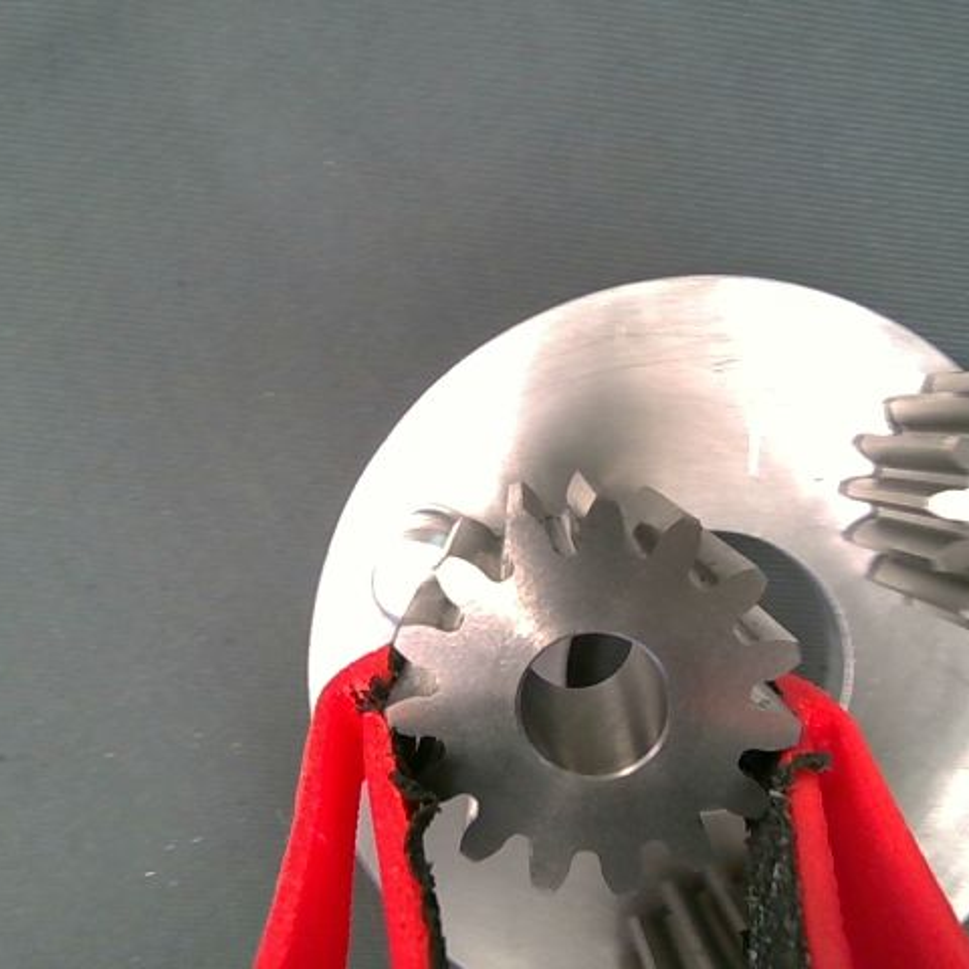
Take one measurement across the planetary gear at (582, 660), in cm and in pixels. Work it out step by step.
True size ≈ 4.1 cm
Endpoints: (505, 515), (688, 859)
Apparent size = √((688 - 505)² + (859 - 515)²) = 390 px
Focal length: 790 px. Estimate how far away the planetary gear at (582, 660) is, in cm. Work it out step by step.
Distance from the camera = focal length · true size / apparent size = 790 · 4.1 / 390 = 8.3 cm
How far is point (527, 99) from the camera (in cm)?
13.1
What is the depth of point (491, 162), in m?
0.131
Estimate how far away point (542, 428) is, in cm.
12.4
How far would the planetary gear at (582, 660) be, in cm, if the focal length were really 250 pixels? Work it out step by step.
Distance from the camera = focal length · true size / apparent size = 250 · 4.1 / 390 = 2.6 cm
